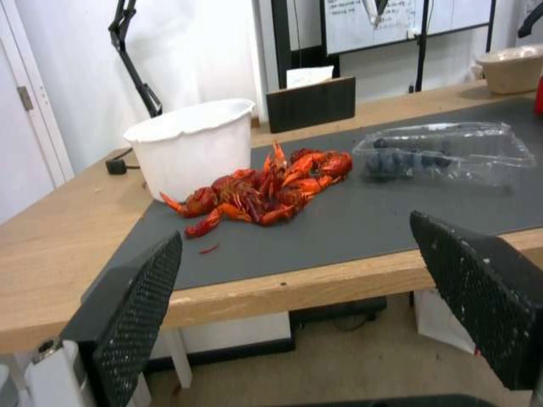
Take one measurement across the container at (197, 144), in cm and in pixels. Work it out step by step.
True size ~ 18.9 cm
Edges: (142, 171), (250, 119)
Size in the image = sqrt((250 - 142)**2 + (171 - 119)**2) = 120 px
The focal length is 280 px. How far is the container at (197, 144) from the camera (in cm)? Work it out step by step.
Depth = focal length * true size / size in the image = 280 * 18.9 / 120 = 44.1 cm
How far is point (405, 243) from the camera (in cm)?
28.4
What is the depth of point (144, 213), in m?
0.46
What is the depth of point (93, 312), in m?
0.07
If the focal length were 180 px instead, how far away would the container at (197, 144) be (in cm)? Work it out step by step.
Depth = focal length * true size / size in the image = 180 * 18.9 / 120 = 28.3 cm
